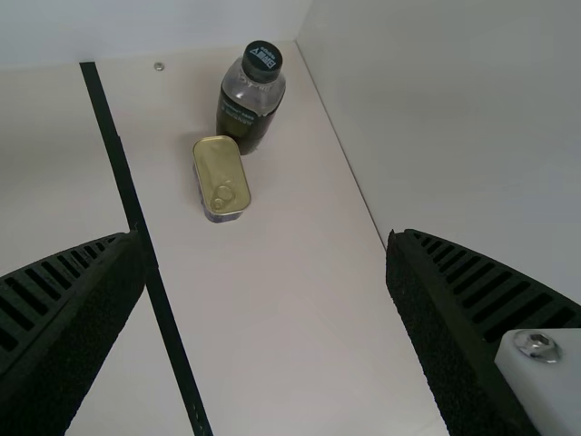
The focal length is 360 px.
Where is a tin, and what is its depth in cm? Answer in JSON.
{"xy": [221, 177], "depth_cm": 42.9}
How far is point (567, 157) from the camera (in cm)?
28.8
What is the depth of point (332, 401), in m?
0.434
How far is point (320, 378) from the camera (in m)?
0.438
